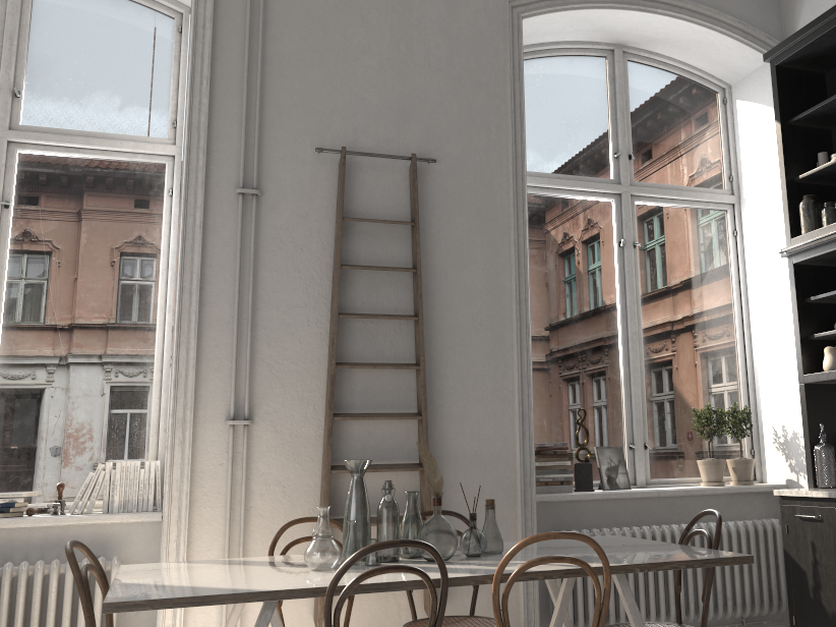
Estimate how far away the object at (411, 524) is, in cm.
357.7
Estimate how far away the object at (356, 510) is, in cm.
355.1
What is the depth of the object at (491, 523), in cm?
368.1
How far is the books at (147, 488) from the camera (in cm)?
452.1
